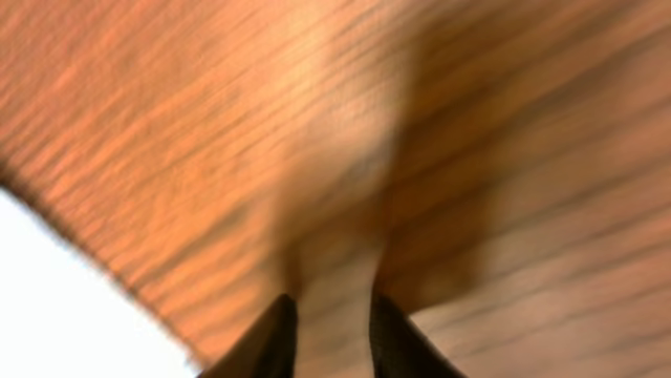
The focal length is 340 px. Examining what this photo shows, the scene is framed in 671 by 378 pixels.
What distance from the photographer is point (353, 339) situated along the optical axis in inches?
3.98

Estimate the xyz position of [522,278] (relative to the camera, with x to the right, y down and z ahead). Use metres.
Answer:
(0.046, 0.022, 0.082)

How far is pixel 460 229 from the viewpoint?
82mm

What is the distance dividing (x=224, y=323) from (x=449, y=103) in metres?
0.096

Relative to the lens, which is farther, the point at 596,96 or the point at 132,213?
the point at 132,213

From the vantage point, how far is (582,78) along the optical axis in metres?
0.065

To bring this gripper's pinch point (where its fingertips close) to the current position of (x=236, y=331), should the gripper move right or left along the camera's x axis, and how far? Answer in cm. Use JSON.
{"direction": "left", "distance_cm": 3.2}

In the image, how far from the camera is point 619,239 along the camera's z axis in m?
0.074

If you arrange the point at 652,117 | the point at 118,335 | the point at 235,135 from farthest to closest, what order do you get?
the point at 118,335, the point at 235,135, the point at 652,117

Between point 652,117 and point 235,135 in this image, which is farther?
point 235,135

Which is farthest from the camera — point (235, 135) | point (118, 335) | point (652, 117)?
point (118, 335)

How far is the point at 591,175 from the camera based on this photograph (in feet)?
0.232

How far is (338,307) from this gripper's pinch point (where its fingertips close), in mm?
4

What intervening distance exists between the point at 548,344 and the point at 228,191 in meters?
0.093

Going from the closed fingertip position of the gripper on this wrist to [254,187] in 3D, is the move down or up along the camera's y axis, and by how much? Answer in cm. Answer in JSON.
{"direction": "up", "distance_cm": 3.5}

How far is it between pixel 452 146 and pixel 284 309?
0.191 feet

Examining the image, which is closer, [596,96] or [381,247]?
[596,96]

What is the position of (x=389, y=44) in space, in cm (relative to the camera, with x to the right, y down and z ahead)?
(1.2, -3.0, 7.1)

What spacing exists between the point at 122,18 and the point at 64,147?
0.046m

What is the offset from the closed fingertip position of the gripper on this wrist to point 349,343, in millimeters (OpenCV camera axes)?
(5, 12, 7)

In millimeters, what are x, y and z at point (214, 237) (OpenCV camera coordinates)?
(-35, 15, 101)

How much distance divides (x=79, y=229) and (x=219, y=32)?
8.5 centimetres

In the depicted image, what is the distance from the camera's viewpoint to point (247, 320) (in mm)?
109

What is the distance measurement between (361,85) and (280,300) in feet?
0.191

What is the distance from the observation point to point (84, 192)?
0.352 ft

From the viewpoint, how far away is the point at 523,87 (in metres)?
0.068

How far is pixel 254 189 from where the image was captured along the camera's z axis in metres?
0.092
